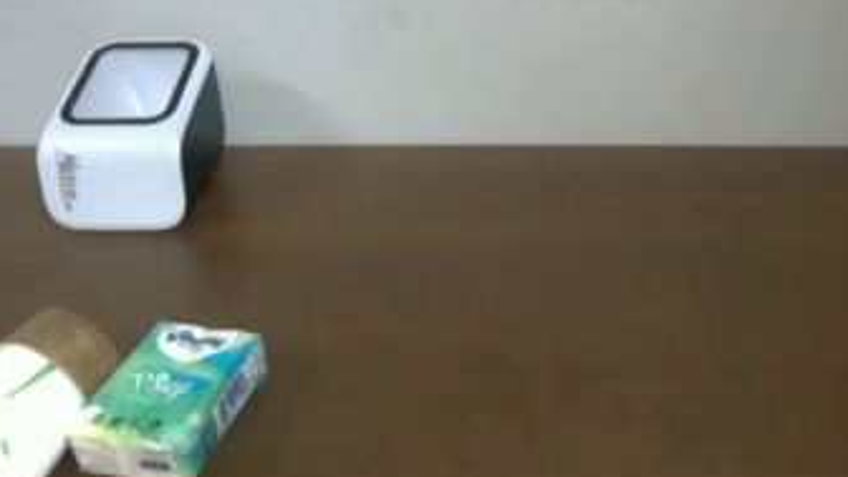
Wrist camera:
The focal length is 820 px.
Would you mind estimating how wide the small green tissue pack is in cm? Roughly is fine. Something like 5 cm.
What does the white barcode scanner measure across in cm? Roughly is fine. I'd estimate 11 cm.
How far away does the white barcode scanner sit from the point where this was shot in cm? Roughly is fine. Somewhere near 49 cm.
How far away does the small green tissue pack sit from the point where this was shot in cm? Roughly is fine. It's about 32 cm away.
